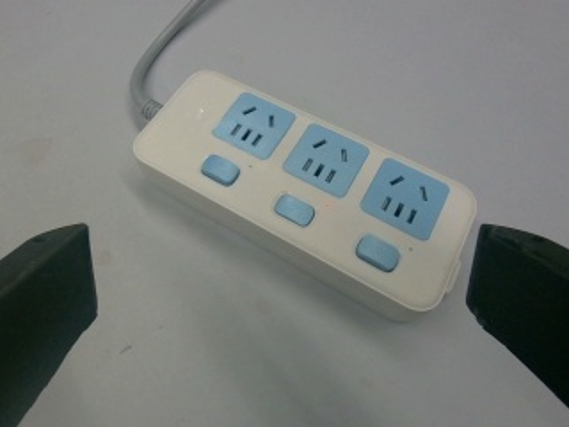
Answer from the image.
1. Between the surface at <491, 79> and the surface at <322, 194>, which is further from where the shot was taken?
surface at <491, 79>
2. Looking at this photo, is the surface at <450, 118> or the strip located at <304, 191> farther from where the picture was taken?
surface at <450, 118>
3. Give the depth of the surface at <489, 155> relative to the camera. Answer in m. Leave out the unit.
0.24
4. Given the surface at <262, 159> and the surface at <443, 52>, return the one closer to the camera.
surface at <262, 159>
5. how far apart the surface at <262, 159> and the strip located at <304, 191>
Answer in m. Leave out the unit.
0.03
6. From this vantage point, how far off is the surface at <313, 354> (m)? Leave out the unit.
0.18
